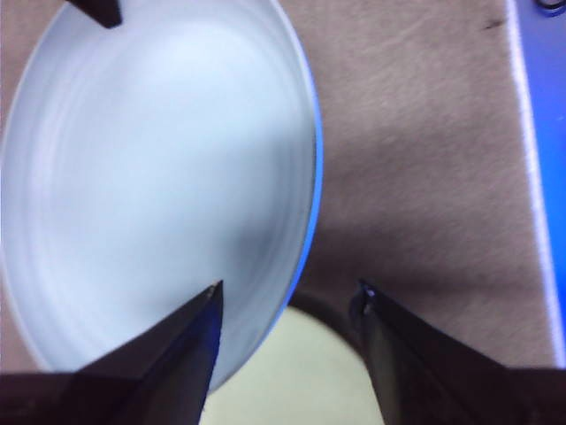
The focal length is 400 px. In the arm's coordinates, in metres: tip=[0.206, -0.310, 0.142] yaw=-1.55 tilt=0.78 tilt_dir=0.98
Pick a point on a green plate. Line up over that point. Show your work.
Green plate: at (301, 376)
Going straight down, the gripper lands at: (434, 267)
Error right in the picture ~ -0.097 m
Error up in the picture ~ -0.082 m
Picture right, in the arm's axes = (cos(yaw), sin(yaw)) = (cos(-1.55), sin(-1.55)) = (0.021, -1.000)
Picture up, in the arm's axes = (-sin(yaw), cos(yaw)) = (1.000, 0.021)
Move = error right * picture right + error up * picture up = -0.097 * (0.021, -1.000) + (-0.082) * (1.000, 0.021) = (-0.084, 0.095) m
New position = tip + move = (0.206, -0.310) + (-0.084, 0.095) = (0.122, -0.215) m
Length of the move = sqrt((-0.084)**2 + 0.095**2) = 0.127 m
Lined up before moving (within 0.02 m)? 0.127 >= 0.02, so no
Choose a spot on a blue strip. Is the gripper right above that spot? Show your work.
Blue strip: at (544, 159)
Going straight down, the gripper lands at: (434, 267)
Error right in the picture ~ 0.056 m
Error up in the picture ~ 0.058 m
Picture right, in the arm's axes = (cos(yaw), sin(yaw)) = (cos(-1.55), sin(-1.55)) = (0.021, -1.000)
Picture up, in the arm's axes = (-sin(yaw), cos(yaw)) = (1.000, 0.021)
Move = error right * picture right + error up * picture up = 0.056 * (0.021, -1.000) + 0.058 * (1.000, 0.021) = (0.059, -0.055) m
New position = tip + move = (0.206, -0.310) + (0.059, -0.055) = (0.265, -0.365) m
Length of the move = sqrt(0.059**2 + (-0.055)**2) = 0.081 m
Lined up (within 0.02 m)? 0.081 >= 0.02, so no
